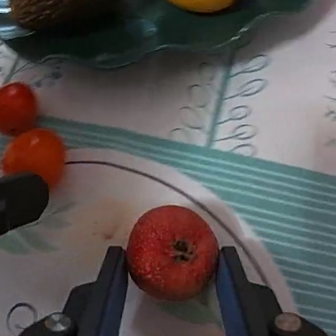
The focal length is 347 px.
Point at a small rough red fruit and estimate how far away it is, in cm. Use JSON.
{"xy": [172, 252], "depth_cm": 10.7}
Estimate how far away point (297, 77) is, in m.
0.157
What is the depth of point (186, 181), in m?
0.147
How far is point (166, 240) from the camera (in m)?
0.109
